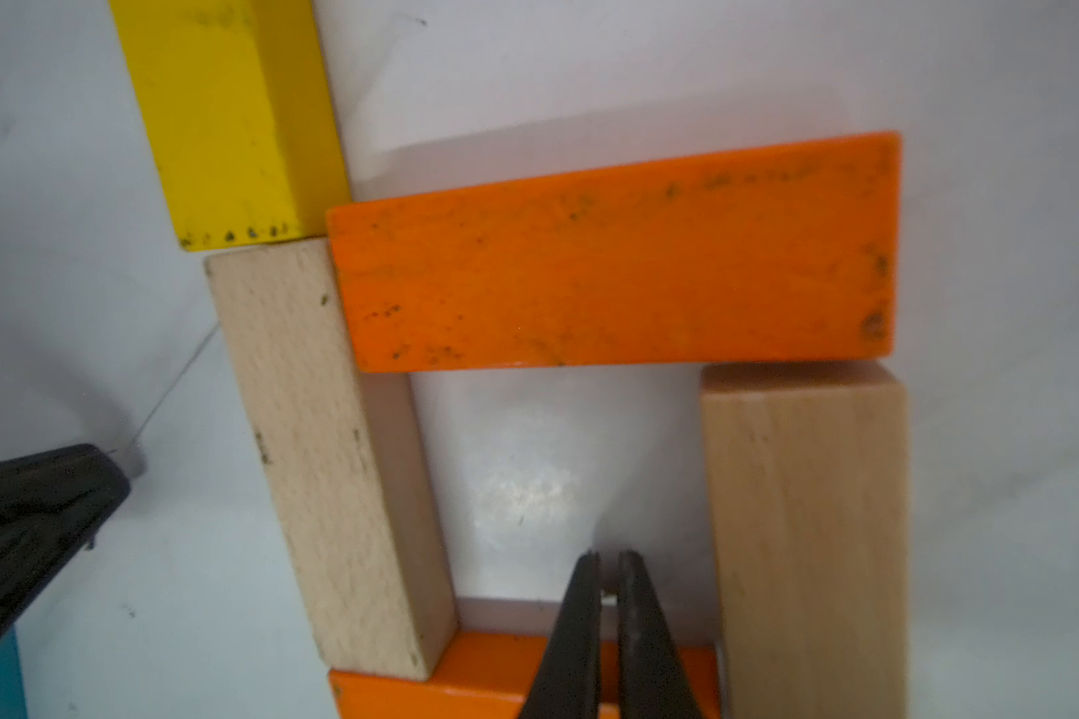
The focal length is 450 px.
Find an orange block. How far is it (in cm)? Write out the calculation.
Pixel: (720, 257)
Edges: (345, 311), (895, 242)
Size in pixels = √((895 − 345)² + (311 − 242)²) = 554 px
Actual size ≈ 8.9 cm
Distance from the camera = focal length × actual size ÷ size in pixels = 450 × 8.9 ÷ 554 = 7.2 cm
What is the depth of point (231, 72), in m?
0.07
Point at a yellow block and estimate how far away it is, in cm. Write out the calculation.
Pixel: (211, 6)
Edges: (139, 103), (322, 65)
Size in pixels = √((322 − 139)² + (103 − 65)²) = 187 px
Actual size ≈ 3.3 cm
Distance from the camera = focal length × actual size ÷ size in pixels = 450 × 3.3 ÷ 187 = 7.9 cm
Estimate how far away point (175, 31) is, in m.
0.08
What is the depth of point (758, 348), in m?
0.07
